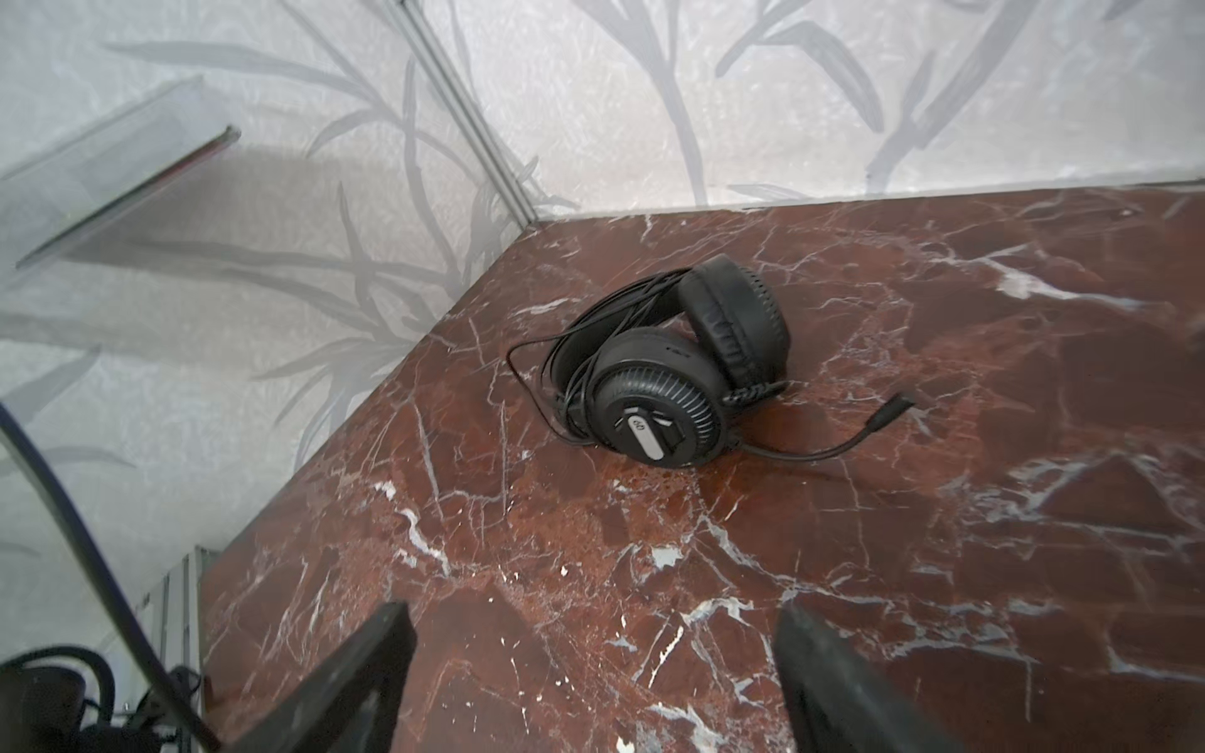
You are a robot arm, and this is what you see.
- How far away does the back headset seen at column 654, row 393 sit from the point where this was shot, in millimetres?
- 261 mm.
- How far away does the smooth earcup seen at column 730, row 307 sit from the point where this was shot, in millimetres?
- 269 mm.
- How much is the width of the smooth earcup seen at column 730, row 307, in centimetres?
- 5.2 cm.
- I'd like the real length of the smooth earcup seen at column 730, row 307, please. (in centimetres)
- 8.6 cm.
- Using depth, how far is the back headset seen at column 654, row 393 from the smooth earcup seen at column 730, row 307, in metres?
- 0.071 m.
